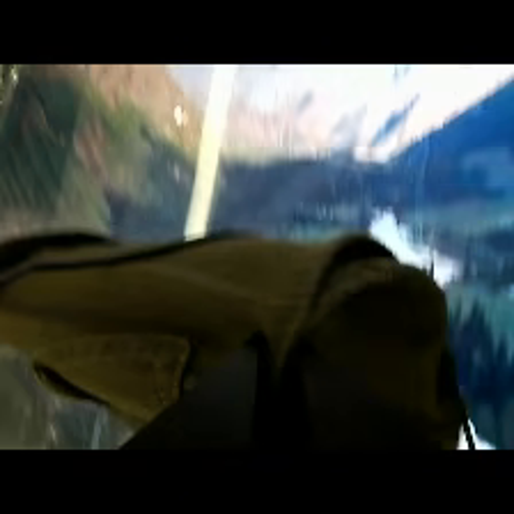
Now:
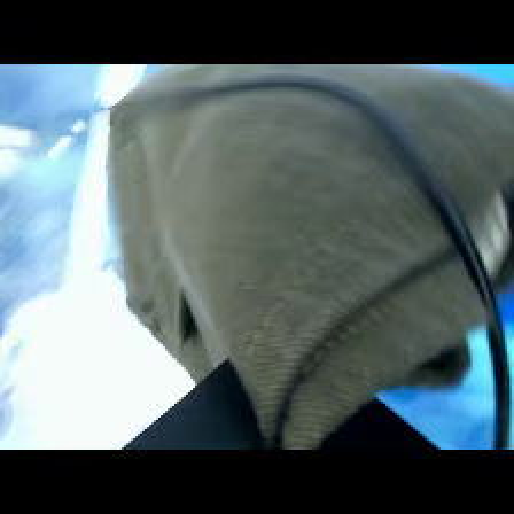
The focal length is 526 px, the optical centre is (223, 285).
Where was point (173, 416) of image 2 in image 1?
on the gripper
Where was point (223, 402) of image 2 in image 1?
on the gripper
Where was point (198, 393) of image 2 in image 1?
on the gripper
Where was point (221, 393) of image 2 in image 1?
on the gripper
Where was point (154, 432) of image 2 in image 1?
on the gripper
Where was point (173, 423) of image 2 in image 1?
on the gripper
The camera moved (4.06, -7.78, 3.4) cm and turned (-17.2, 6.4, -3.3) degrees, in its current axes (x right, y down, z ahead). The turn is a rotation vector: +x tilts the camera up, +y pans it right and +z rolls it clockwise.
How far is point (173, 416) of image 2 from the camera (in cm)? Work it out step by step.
Same point in image 1: it moves with the camera, so can't triangulate
Depth ≈ 11.1 cm
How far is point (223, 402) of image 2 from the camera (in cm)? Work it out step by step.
Same point in image 1: it moves with the camera, so can't triangulate
Depth ≈ 11.7 cm
